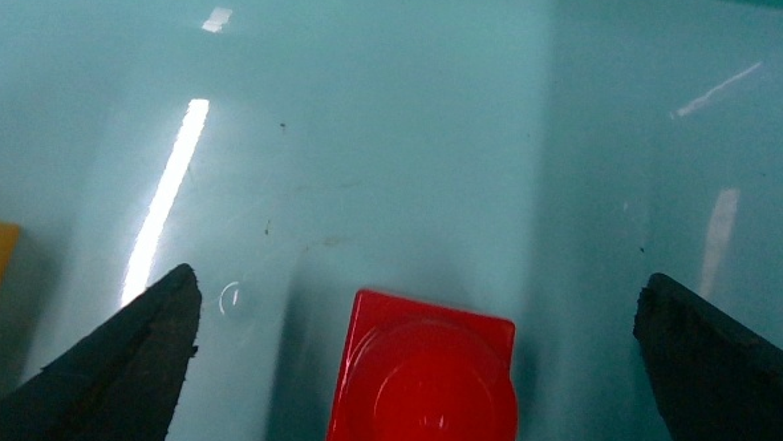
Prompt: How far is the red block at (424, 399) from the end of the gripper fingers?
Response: Looks like 26 millimeters.

